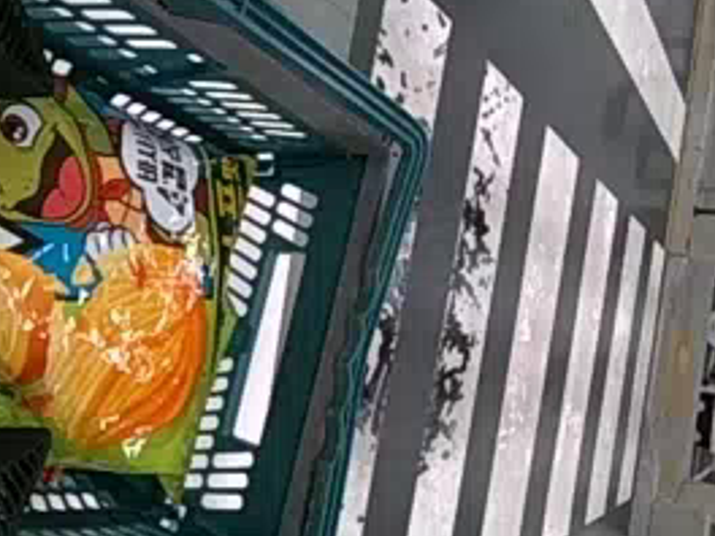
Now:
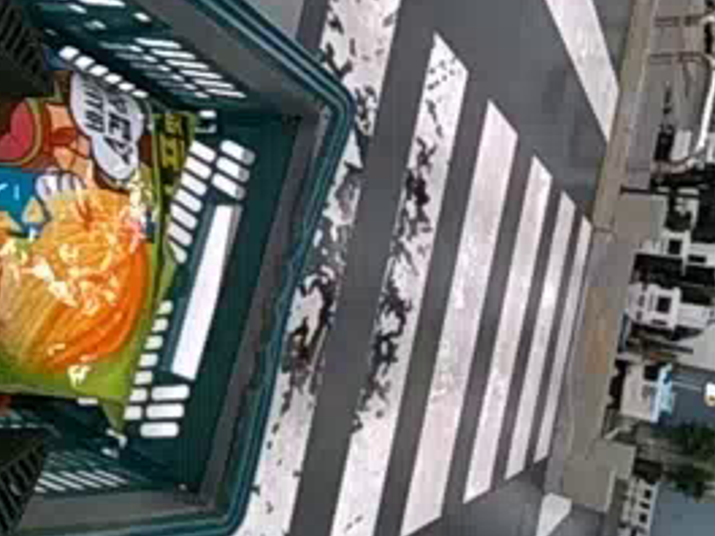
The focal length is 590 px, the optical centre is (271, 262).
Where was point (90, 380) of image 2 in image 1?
[146, 453]
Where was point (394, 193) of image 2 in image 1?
[452, 225]
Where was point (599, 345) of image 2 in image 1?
[682, 377]
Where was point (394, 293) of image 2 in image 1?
[456, 328]
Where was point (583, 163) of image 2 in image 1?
[651, 185]
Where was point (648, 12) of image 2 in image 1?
[713, 25]
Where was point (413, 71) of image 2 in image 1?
[466, 101]
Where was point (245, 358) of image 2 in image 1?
[315, 424]
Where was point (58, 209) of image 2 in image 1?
[109, 268]
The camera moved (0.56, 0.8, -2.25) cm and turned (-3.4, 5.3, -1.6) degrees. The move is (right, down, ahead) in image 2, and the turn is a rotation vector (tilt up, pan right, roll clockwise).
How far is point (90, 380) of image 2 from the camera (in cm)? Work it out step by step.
Match in image 1: (146, 453)
Lens distortion: small
Corrected for the turn = (146, 453) rotated by (3.4, -5.3, 1.6) degrees = (85, 415)
Parallax in y = 415 − 380 = 35 px
Pixels from centre = 415 − 262 = 153 px
Depth = (focal length × move down − pixels from centre × move ahead) ÷ parallax = (590 × 0.8 − 153 × (-2.25)) ÷ 35 = (472 − (-344.25)) ÷ 35 = 816.25 ÷ 35 = 23.3 cm
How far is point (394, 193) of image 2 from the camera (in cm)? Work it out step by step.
Match in image 1: (452, 225)
Lens distortion: small
Corrected for the turn = (452, 225) rotated by (3.4, -5.3, 1.6) degrees = (396, 195)
Parallax in x = 396 − 394 = 2 px, too small to triangulate
Estimated depth ≈ 228.2 cm
